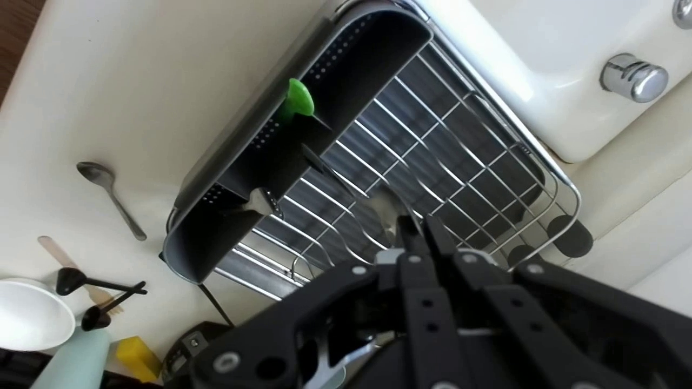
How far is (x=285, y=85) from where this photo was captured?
11.63 inches

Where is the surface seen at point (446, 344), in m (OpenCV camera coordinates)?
(0.020, 0.030, 0.081)

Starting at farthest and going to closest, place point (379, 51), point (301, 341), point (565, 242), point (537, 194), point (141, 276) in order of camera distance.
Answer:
point (141, 276) → point (537, 194) → point (565, 242) → point (379, 51) → point (301, 341)

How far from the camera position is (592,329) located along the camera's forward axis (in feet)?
0.34

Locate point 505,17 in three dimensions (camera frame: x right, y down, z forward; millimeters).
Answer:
(171, -197, 435)

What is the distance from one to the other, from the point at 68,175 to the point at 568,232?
600 millimetres

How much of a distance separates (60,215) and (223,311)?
264 mm

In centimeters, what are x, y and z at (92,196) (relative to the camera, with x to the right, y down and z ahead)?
(-31.7, 0.0, 49.0)

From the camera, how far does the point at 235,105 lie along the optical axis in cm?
45.1

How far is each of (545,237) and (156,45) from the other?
50.6 centimetres

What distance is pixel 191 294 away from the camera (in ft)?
2.00

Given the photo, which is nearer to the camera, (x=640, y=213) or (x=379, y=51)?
(x=379, y=51)

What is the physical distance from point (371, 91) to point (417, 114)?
151 mm

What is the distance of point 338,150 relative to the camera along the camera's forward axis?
0.46 m

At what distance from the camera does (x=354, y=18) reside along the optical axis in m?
0.27

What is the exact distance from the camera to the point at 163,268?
571mm

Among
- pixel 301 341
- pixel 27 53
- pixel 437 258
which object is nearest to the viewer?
pixel 301 341

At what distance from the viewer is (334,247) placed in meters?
0.53

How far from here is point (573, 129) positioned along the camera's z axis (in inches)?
20.62

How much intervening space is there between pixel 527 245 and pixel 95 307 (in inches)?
24.81

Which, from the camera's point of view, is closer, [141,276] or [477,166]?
[477,166]

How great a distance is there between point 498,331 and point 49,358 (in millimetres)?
786

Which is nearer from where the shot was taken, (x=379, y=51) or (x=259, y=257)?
(x=379, y=51)
